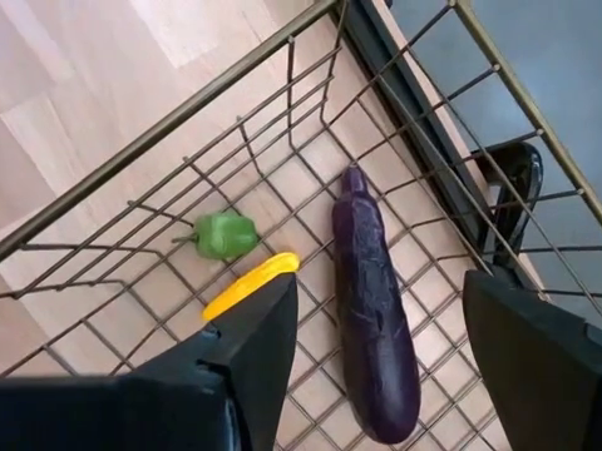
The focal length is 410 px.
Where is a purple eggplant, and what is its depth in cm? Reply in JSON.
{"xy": [374, 327], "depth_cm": 22.6}
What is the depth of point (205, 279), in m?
0.245
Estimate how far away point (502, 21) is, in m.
1.181
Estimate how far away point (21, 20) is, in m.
0.223
